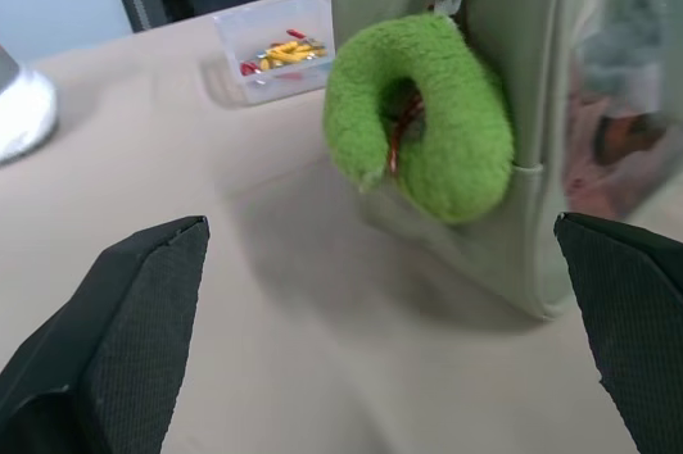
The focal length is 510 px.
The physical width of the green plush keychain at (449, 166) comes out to 0.05 m.
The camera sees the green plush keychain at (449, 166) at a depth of 0.14 m.
